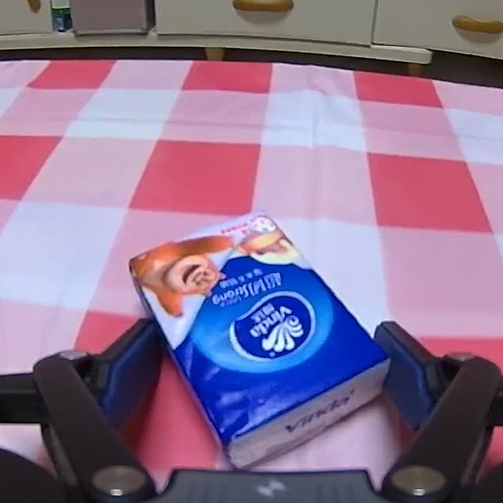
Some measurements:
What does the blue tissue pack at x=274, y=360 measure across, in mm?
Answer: I'd put it at 43 millimeters.
